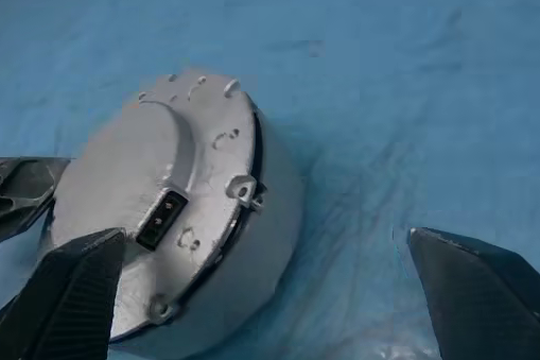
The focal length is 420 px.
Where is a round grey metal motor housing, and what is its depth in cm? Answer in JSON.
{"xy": [189, 171], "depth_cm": 12.0}
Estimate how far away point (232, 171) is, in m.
0.110
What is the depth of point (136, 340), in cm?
11.2
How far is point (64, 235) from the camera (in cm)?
13.5
